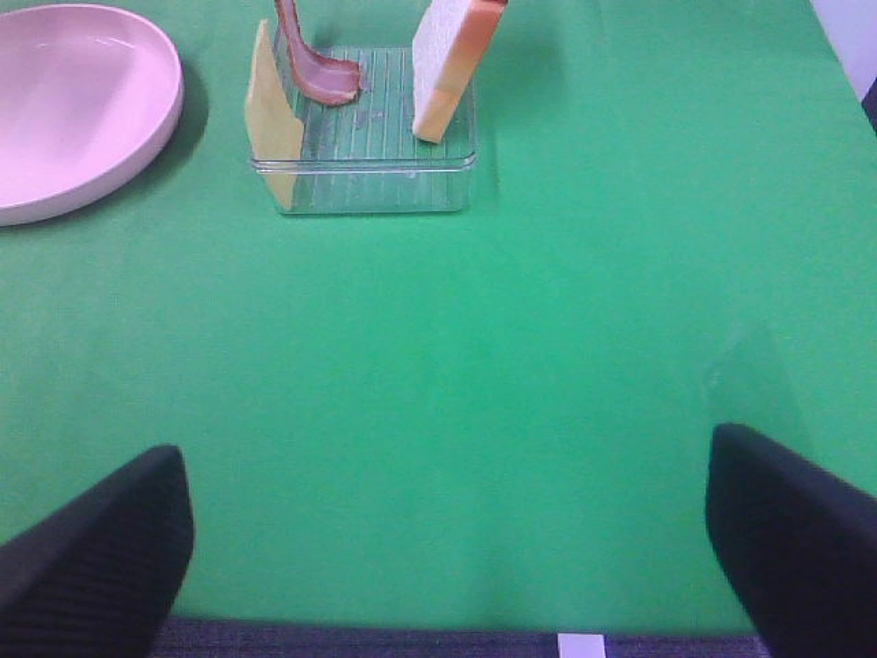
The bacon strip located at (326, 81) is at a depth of 50.0 cm.
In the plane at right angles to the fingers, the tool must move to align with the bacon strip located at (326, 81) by 7.3 cm left and 4.5 cm up.
